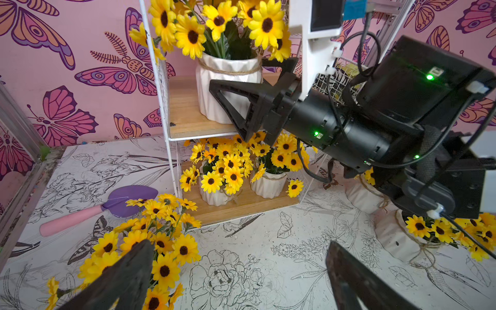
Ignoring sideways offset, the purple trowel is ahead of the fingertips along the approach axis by 27 cm.
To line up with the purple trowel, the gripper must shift left.
